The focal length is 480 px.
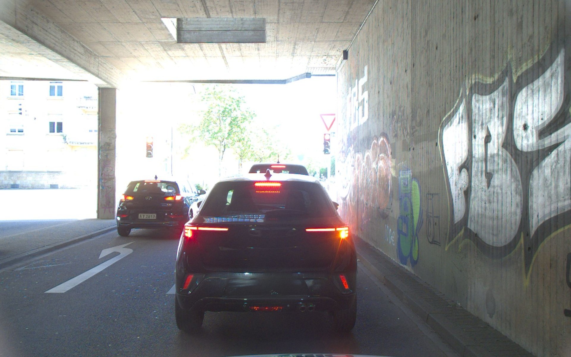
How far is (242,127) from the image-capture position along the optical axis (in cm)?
5609

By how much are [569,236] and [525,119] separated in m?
1.09

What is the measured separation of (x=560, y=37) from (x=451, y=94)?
86.8 inches

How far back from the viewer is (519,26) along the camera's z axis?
14.2 feet

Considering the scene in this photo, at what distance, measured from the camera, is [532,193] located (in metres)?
4.11

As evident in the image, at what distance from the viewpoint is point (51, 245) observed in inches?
386

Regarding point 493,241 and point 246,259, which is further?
point 493,241

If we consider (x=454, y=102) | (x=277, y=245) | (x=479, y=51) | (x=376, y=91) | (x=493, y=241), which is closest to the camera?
(x=277, y=245)

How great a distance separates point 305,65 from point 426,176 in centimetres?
934

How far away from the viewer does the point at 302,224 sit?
436cm

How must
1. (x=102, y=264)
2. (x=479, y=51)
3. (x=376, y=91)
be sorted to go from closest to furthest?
(x=479, y=51) < (x=102, y=264) < (x=376, y=91)

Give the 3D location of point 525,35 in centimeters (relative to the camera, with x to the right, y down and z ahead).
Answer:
(208, -118, 425)

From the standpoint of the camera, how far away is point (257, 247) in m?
4.25

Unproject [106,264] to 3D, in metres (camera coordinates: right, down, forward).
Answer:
(-3.12, 1.44, 8.15)

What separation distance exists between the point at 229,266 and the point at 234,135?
192ft

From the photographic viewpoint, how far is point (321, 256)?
4.39 metres

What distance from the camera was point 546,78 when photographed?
390 centimetres

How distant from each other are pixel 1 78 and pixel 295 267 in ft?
24.0

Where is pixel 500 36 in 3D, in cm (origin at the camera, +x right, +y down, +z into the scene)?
(205, -129, 467)

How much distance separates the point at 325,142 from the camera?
19.5m

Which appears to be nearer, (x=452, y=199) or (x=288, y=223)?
(x=288, y=223)

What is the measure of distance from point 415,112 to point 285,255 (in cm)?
391

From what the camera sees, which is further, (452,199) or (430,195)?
(430,195)
